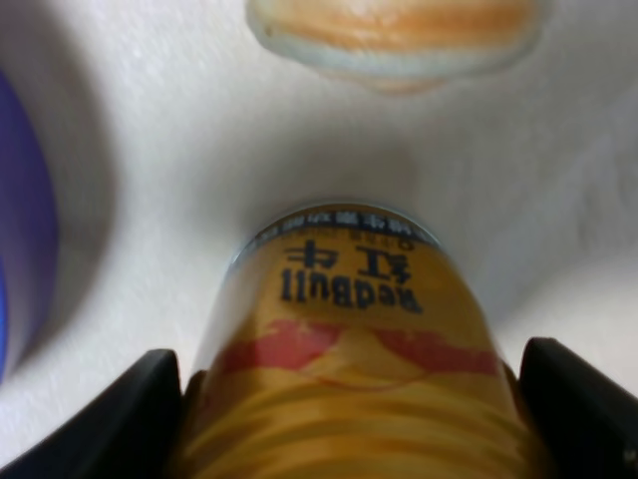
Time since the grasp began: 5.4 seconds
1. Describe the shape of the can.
Cylindrical.
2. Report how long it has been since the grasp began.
5.4 seconds.
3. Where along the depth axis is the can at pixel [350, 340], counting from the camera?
3.5 inches.
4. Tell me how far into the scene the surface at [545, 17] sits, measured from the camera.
5.3 inches.
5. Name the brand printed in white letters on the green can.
The can is gold, not green, and its lettering is dark; it says RedBull.
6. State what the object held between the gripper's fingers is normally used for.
Holding a drink.
